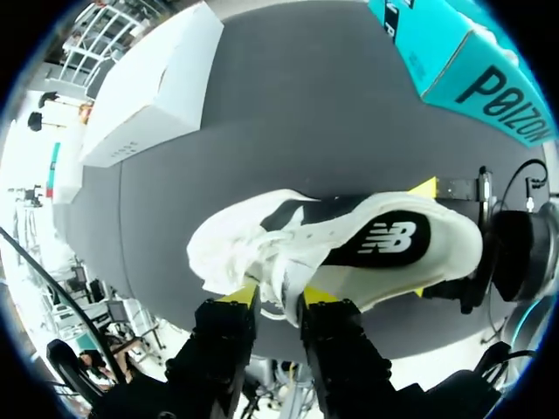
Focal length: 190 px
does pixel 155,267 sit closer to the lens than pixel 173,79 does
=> no
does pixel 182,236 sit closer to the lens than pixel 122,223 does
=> yes
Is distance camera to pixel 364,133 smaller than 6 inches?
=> no
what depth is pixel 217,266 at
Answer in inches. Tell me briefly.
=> From the lens, pixel 217,266 is about 7 inches away.
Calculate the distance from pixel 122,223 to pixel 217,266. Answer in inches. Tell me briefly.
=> A string stretched from pixel 122,223 to pixel 217,266 would measure 13 inches.
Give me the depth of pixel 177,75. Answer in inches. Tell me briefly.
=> Relative to the camera, pixel 177,75 sits at a depth of 7 inches.
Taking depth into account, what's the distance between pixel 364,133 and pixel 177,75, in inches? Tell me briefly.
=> Measured point to point, pixel 364,133 and pixel 177,75 are 10 inches apart.
